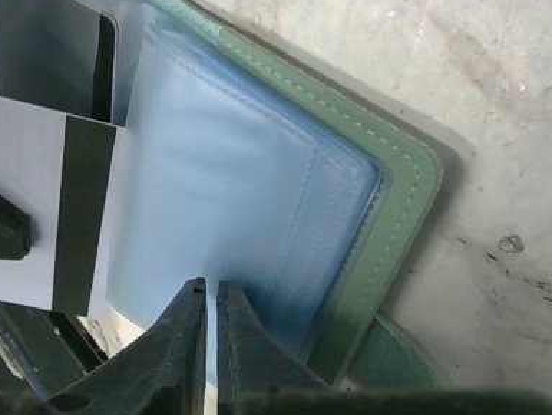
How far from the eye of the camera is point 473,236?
4.21 inches

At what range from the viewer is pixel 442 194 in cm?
10.8

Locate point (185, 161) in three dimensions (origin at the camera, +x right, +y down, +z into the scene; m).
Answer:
(-0.022, -0.011, 0.137)

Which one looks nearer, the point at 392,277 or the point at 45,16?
the point at 392,277

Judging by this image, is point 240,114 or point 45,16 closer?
point 240,114

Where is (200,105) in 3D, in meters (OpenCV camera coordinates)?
(-0.017, -0.023, 0.127)

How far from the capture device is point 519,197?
0.325ft

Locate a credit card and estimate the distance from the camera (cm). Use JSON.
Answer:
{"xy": [36, 162], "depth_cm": 14.9}

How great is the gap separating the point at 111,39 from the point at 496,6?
3.50 inches

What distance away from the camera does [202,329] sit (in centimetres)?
10.7

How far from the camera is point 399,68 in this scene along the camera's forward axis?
0.347 feet

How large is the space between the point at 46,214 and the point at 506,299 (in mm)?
124

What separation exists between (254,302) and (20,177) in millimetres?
74

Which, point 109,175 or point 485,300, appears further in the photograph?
point 109,175

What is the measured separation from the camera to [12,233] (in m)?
0.16

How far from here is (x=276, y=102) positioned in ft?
0.38

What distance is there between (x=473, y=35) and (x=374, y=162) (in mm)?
27

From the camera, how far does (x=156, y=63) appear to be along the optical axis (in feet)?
0.43
